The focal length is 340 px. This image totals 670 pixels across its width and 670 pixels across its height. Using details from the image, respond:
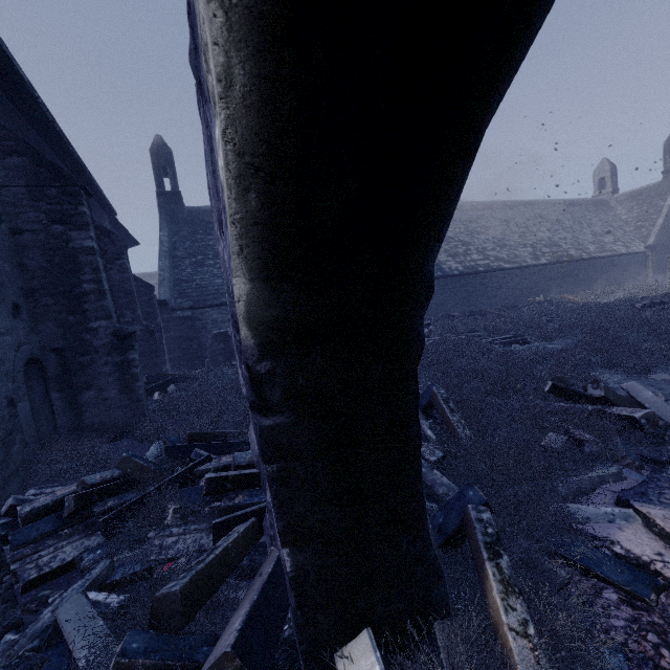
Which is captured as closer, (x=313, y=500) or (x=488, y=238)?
(x=313, y=500)

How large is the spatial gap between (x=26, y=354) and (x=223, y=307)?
9733mm

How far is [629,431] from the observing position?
3854 millimetres

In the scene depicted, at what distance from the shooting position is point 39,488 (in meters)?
4.73

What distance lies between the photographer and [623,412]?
3.85m

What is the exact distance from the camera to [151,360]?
10766 millimetres

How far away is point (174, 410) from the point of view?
782cm

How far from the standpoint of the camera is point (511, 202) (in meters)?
30.2

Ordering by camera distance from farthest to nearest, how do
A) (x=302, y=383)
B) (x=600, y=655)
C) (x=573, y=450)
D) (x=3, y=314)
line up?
(x=3, y=314), (x=573, y=450), (x=600, y=655), (x=302, y=383)

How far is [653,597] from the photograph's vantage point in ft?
6.82

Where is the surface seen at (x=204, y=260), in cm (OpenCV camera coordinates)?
(-663, -381, 1705)

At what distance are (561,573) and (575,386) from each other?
4.30 metres

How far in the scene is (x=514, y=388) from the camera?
563 cm

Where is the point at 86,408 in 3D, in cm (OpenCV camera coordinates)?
(-489, 145, 658)

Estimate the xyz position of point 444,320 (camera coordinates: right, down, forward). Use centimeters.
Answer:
(566, -73, 1733)

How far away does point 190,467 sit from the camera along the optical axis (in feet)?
13.2

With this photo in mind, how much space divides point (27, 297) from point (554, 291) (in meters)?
27.5

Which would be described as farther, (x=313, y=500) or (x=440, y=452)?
(x=440, y=452)

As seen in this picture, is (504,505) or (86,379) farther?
(86,379)

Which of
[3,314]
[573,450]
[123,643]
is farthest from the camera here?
[3,314]

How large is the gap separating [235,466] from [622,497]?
12.2 ft

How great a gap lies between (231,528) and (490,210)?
3158cm

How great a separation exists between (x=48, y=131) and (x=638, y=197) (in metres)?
43.5
